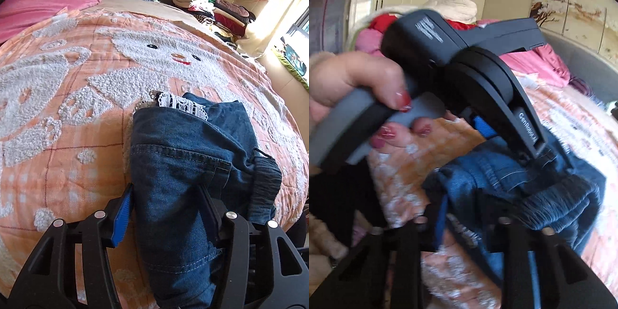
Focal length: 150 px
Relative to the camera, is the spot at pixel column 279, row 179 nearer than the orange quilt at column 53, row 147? yep
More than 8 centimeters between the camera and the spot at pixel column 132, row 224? yep
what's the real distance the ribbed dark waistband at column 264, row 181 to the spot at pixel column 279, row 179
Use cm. 1.8 centimeters
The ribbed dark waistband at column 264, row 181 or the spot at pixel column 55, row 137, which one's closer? the ribbed dark waistband at column 264, row 181
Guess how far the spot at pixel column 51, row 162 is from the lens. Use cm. 11.4 centimeters
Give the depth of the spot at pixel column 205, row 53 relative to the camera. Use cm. 31.7 centimeters
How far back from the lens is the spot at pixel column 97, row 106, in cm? 15.4 centimeters
